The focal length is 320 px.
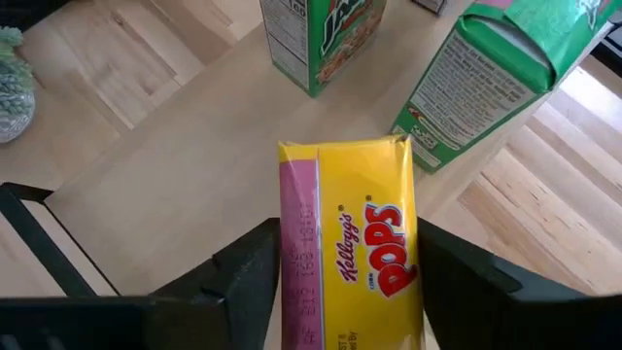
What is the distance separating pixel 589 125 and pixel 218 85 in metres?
0.44

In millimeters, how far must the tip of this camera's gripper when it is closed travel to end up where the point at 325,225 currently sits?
19

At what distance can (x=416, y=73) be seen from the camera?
0.799ft

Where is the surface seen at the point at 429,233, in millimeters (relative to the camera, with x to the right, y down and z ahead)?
(32, 17, 89)

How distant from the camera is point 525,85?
0.355 ft

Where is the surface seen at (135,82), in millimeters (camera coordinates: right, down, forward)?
(-223, -116, 387)

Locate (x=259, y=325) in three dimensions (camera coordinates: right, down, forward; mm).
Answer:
(-14, 38, 80)

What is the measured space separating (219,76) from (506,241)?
0.35 metres

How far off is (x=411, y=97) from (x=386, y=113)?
0.07m

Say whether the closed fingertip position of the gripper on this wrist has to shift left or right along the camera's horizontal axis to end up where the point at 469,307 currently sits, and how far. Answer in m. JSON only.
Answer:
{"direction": "right", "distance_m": 0.023}

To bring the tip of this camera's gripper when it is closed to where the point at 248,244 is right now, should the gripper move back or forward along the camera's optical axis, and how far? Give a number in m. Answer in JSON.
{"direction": "back", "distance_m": 0.028}

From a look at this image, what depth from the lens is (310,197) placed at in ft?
0.31

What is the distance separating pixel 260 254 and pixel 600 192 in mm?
460

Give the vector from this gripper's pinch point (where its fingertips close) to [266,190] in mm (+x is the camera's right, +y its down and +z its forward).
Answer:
(-46, -8, 118)

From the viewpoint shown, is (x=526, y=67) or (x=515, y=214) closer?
(x=526, y=67)

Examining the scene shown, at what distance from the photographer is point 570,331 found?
4.5 cm

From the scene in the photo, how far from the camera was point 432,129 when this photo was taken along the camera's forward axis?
0.18 meters

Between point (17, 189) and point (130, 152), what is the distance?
0.218 ft

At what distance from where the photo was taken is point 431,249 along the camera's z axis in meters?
0.09

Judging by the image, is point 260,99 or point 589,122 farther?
point 589,122

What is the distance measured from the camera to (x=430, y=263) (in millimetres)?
86

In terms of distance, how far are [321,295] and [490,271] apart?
0.04 m

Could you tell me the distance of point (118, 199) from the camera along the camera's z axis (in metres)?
0.23

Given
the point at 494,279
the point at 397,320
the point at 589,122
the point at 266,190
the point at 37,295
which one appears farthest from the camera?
the point at 589,122

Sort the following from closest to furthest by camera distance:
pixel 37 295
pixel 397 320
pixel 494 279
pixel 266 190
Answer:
pixel 494 279 → pixel 397 320 → pixel 266 190 → pixel 37 295

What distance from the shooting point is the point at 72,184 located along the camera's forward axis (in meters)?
0.23

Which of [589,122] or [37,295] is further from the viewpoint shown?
[589,122]
